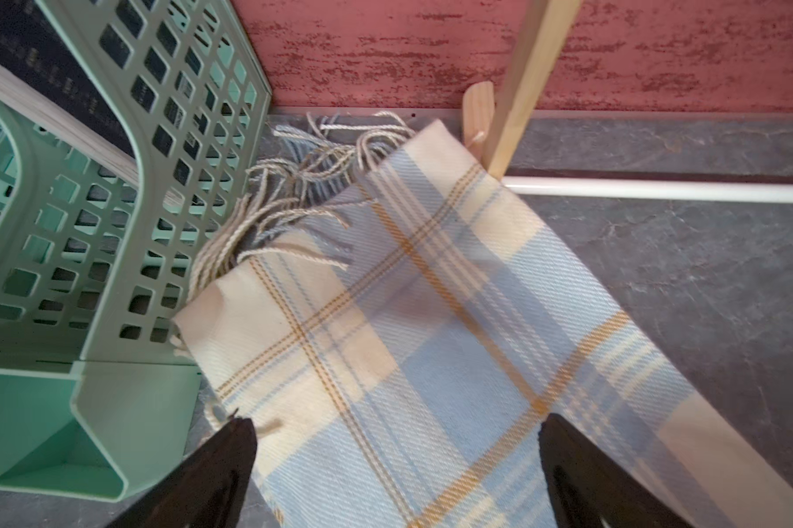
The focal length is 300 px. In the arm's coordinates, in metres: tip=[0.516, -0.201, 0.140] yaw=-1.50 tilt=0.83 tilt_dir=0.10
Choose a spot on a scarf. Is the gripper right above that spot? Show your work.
Scarf: at (388, 320)
Going straight down, the gripper lands at: (401, 404)
Error right in the image ≈ -0.009 m
Error up in the image ≈ 0.054 m
Image right, in the arm's axes = (cos(yaw), sin(yaw)) = (cos(-1.50), sin(-1.50)) = (0.071, -0.997)
Image up, in the arm's axes = (-sin(yaw), cos(yaw)) = (0.997, 0.071)
Move = error right × image right + error up × image up = -0.009 × (0.071, -0.997) + 0.054 × (0.997, 0.071) = (0.053, 0.013) m
New position = tip + move = (0.516, -0.201) + (0.053, 0.013) = (0.569, -0.188) m
Distance to move = √(0.053² + 0.013²) = 0.055 m
Lined up (within 0.02 m)? 0.055 ≥ 0.02, so no
